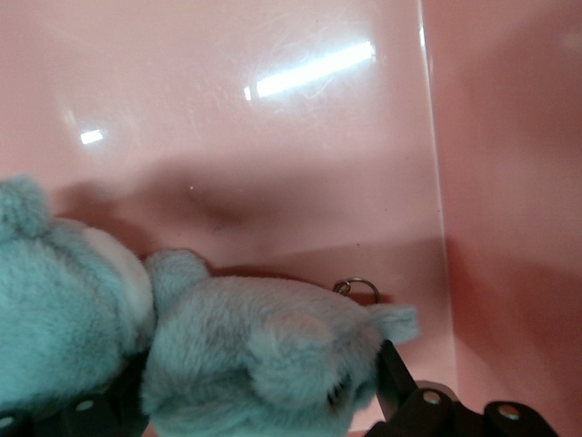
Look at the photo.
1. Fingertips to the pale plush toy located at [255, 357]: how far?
My estimate: 2.1 inches.
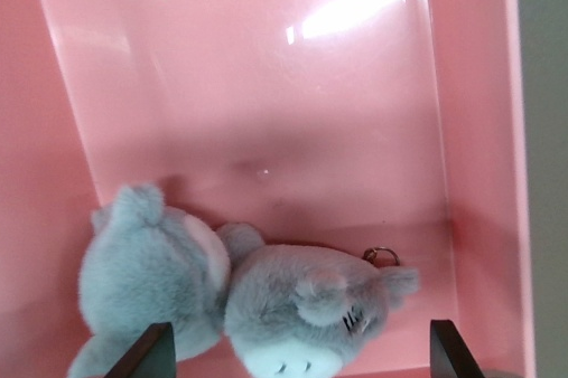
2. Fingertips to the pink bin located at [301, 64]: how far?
My estimate: 5.8 inches.
